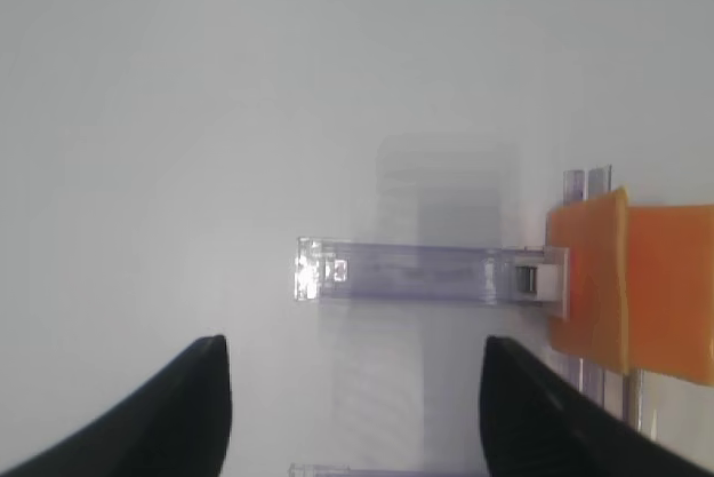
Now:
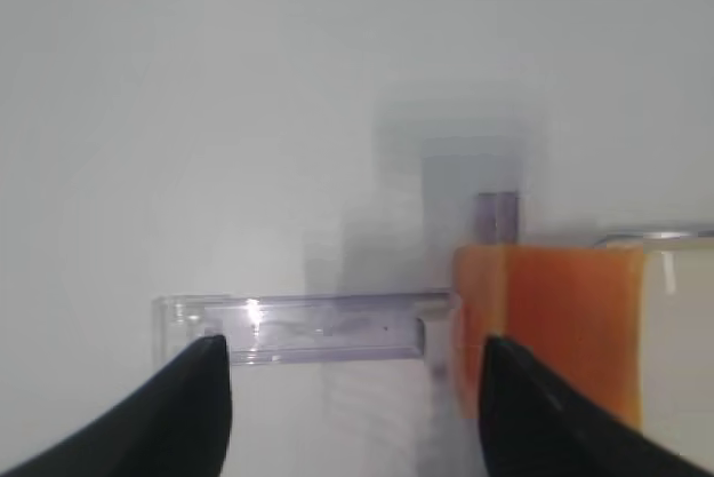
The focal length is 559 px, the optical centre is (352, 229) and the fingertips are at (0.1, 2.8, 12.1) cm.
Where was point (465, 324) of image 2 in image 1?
[571, 270]
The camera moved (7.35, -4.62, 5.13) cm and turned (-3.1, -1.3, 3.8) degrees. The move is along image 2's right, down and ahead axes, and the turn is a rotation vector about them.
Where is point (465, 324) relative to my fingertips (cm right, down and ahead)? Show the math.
Same point in image 1: (571, 270)
Lens distortion: small
Corrected for the turn = (571, 270) rotated by (3.1, 1.3, -3.8) degrees = (587, 225)
Shift in x = 587 - 465 = 122 px
Pixels from centre = 587 - 352 = 235 px
Depth = (focal length * move right - pixels from centre * move ahead) / shift = (559 * 7.35 - 235 * 5.13) / 122 = (4108.65 - 1205.55) / 122 = 2903.1 / 122 = 23.8 cm
Right of the camera = (x - centre x) * depth / focal length = (465 - 352) * 23.8 / 559 = 4.8 cm
Down from the camera = (y - centre y) * depth / focal length = (324 - 229) * 23.8 / 559 = 4.0 cm
From the fingertips = (right, down, depth) - fingertips = (4.8, 4.0, 23.8) - (0.1, 2.8, 12.1) = (4.7, 1.2, 11.7) cm
Between the fingers? no
